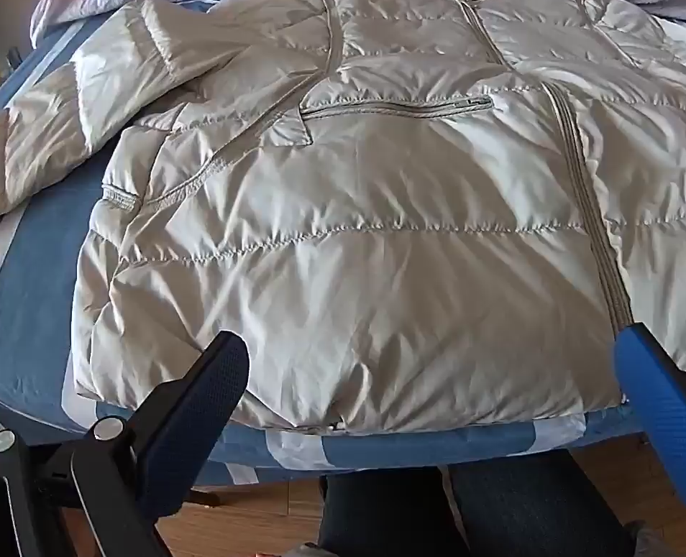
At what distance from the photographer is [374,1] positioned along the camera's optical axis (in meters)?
0.409

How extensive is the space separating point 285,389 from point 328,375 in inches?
0.78

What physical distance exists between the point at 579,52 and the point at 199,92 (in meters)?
0.348

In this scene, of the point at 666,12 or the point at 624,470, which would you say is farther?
the point at 624,470

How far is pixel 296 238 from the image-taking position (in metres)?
0.215

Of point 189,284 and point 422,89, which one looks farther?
point 422,89

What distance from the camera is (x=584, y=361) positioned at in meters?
0.179

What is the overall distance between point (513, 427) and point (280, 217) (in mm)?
157

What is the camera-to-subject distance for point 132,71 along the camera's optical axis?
312 mm

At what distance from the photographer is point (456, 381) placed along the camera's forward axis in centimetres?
17.2

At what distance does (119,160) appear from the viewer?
0.888ft

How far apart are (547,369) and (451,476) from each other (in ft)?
1.098

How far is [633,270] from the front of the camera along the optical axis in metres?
0.202

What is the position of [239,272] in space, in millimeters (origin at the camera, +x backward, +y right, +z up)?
(-212, -51, 2)

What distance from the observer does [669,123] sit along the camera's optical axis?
238 millimetres

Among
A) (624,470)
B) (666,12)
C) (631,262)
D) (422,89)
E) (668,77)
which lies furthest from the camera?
(624,470)

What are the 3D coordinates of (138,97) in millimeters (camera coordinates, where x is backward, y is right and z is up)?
(-304, -169, 133)

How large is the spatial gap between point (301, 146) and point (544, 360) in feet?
0.563

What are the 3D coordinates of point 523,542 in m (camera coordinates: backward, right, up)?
(-0.324, 0.144, -0.247)

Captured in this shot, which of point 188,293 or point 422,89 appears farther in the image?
point 422,89

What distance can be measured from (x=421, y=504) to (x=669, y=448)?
0.412 metres

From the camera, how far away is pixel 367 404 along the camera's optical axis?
0.172 metres

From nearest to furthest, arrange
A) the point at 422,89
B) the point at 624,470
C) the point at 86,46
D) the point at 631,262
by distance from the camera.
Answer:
the point at 631,262
the point at 422,89
the point at 86,46
the point at 624,470
